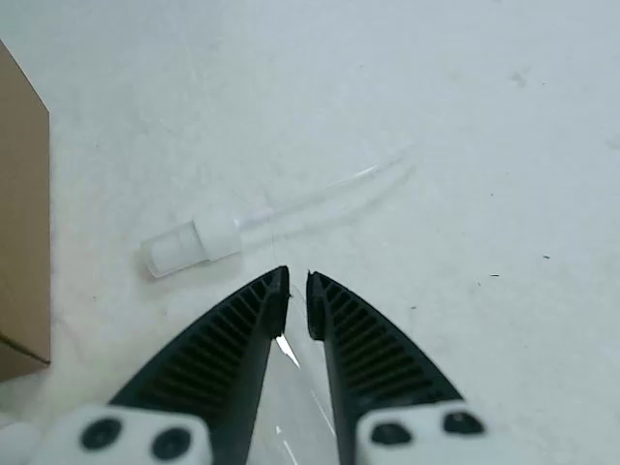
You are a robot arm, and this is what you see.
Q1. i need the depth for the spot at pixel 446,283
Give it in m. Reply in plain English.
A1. It's 0.191 meters away.

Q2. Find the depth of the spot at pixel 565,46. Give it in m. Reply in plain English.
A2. Roughly 0.281 meters from the viewpoint.

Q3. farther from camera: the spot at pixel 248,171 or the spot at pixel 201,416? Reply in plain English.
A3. The spot at pixel 248,171 is the more distant one.

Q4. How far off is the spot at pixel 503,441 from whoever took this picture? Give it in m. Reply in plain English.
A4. About 0.072 meters.

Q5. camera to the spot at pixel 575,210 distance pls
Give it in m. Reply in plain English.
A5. 0.211 meters, roughly.

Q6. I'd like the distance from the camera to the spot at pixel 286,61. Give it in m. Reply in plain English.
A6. Looks like 0.276 meters.

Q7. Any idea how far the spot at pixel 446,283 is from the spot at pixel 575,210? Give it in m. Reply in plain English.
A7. About 0.078 meters apart.

